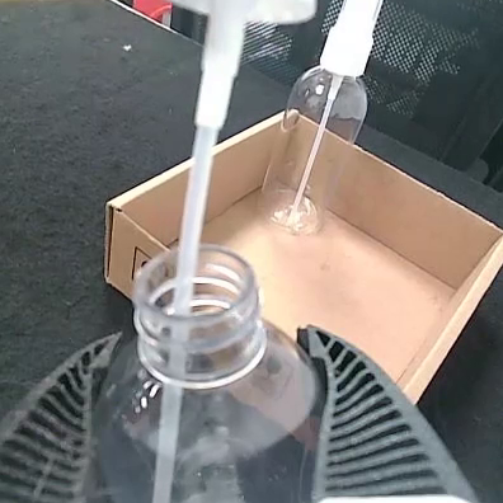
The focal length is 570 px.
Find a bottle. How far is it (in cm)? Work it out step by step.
Pixel: (329, 97)
Edge pixels: (291, 92), (363, 116)
Span in the image = sqrt((363 - 291)^2 + (116 - 92)^2) = 76 px
Real span: about 4.0 cm
Depth = focal length * real span / span in the image = 570 * 4.0 / 76 = 30.0 cm
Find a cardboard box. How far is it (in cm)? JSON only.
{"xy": [399, 266], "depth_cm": 33.3}
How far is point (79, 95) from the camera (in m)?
0.399
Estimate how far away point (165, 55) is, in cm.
45.4
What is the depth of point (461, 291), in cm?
29.2
